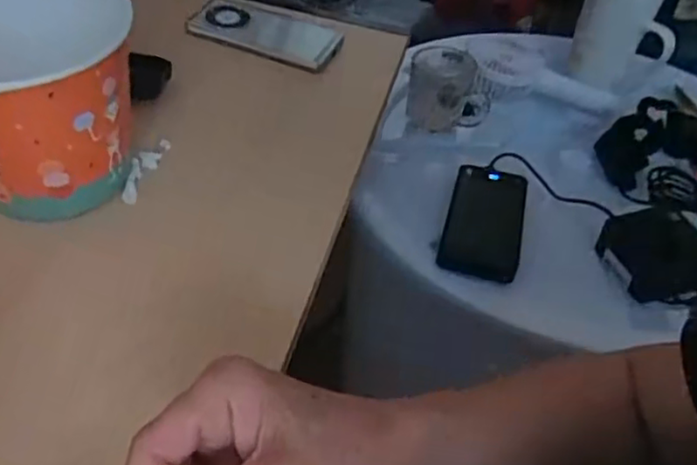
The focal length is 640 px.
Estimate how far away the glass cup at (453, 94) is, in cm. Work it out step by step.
Opposite edges: (447, 45), (447, 132)
Physical size: about 10.5 cm
Size in pixels = 132 - 45 = 87 px
Distance from the camera = focal length * physical size / size in pixels = 640 * 10.5 / 87 = 77.2 cm
